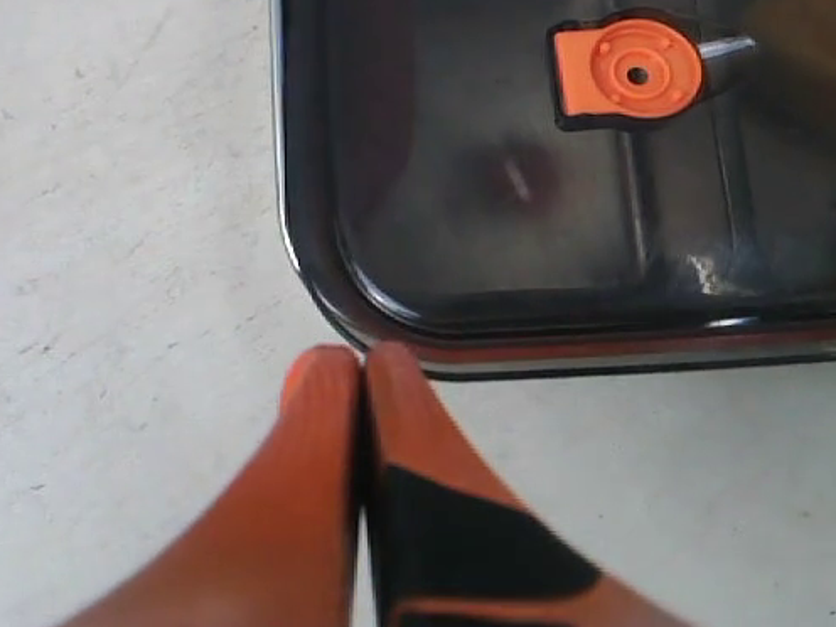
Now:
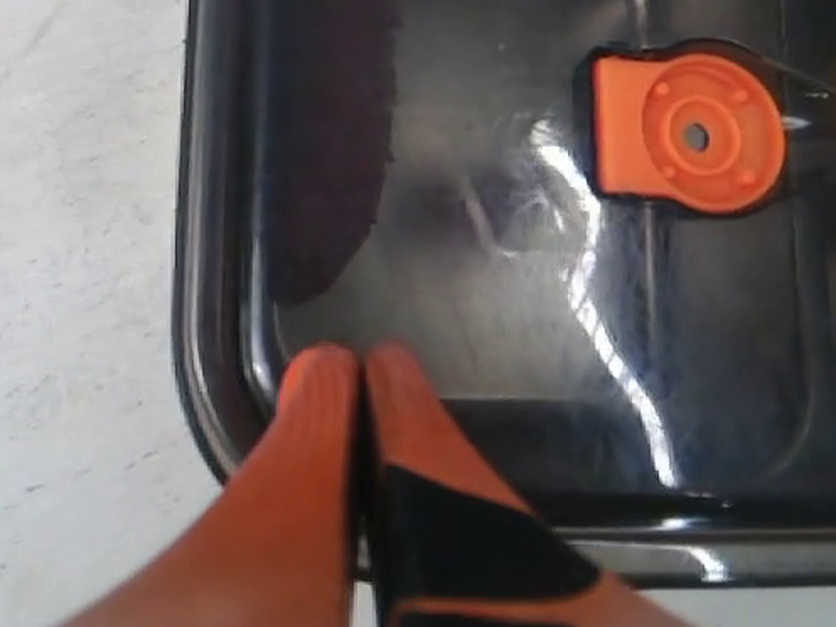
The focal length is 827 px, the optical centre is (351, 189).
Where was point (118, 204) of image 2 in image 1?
[217, 145]
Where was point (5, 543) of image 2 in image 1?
[156, 383]
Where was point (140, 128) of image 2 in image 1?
[229, 91]
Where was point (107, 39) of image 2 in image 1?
[201, 31]
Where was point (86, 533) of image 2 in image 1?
[211, 375]
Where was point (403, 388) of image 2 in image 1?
on the gripper
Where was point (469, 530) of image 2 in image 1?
on the gripper
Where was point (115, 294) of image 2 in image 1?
[219, 208]
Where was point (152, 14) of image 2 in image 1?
[232, 10]
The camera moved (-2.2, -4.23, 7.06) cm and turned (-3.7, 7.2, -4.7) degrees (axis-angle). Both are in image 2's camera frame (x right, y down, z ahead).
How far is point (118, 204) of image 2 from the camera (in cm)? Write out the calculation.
Match in image 1: (217, 145)
Lens distortion: small
With the camera's turn undone = (217, 145) rotated by (3.7, -7.2, 4.7) degrees = (113, 74)
Shift in y = 74 - 204 = -130 px
Pixels from centre = 74 - 189 = -115 px
Depth = (focal length * move down - pixels from centre * move ahead) / shift = (827 * (-4.23) - (-115) * 7.06) / (-130) = (-3498.21 - (-811.9)) / (-130) = -2686.31 / (-130) = 20.7 cm
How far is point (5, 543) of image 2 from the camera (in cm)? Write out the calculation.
Match in image 1: (156, 383)
Lens distortion: small
With the camera's turn undone = (156, 383) rotated by (3.7, -7.2, 4.7) degrees = (32, 313)
Shift in y = 313 - 543 = -230 px
Pixels from centre = 313 - 189 = 124 px
Depth = (focal length * move down - pixels from centre * move ahead) / shift = (827 * (-4.23) - 124 * 7.06) / (-230) = (-3498.21 - 875.44) / (-230) = -4373.65 / (-230) = 19.0 cm
